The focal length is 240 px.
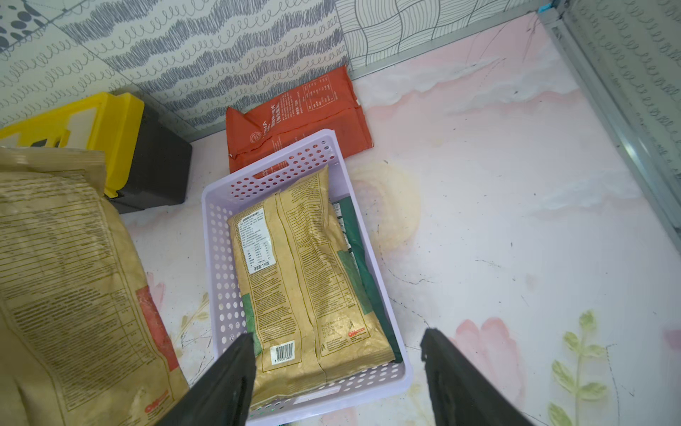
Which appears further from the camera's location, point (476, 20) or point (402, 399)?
point (476, 20)

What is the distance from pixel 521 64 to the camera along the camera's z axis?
412 millimetres

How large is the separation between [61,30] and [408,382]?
69.4 centimetres

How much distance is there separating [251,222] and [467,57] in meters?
0.49

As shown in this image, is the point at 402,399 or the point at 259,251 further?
the point at 259,251

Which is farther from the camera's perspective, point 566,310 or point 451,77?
point 451,77

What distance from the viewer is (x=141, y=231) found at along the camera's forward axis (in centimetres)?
54.8

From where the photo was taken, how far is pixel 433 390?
8.7cm

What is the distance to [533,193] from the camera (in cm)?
35.1

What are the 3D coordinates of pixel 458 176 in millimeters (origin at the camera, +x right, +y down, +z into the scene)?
(197, -49, 386)

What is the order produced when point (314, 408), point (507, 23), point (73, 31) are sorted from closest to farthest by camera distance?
1. point (314, 408)
2. point (73, 31)
3. point (507, 23)

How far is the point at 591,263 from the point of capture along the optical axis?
310 millimetres

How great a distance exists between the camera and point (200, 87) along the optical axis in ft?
1.67

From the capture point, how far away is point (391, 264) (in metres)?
0.38

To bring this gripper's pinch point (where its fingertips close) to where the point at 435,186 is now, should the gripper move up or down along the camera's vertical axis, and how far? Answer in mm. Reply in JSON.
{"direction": "up", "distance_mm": 86}

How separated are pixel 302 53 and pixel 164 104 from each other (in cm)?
32.5

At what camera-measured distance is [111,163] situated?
1.333 feet

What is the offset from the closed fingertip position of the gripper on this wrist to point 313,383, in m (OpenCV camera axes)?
(-0.034, 0.172, 0.232)

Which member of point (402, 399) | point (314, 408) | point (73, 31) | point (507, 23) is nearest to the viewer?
point (314, 408)

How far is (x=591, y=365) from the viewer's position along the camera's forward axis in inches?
11.17

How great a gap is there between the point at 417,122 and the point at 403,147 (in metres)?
0.05

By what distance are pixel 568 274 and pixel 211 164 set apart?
661 mm

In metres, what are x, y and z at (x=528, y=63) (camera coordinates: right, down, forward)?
(0.330, -0.235, 0.410)

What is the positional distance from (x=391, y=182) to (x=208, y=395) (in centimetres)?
38.4

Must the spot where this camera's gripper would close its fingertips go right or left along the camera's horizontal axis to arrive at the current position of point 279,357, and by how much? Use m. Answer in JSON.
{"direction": "left", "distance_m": 0.086}

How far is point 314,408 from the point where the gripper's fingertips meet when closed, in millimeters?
249

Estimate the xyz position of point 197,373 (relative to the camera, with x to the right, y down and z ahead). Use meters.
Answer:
(-0.244, 0.266, 0.416)
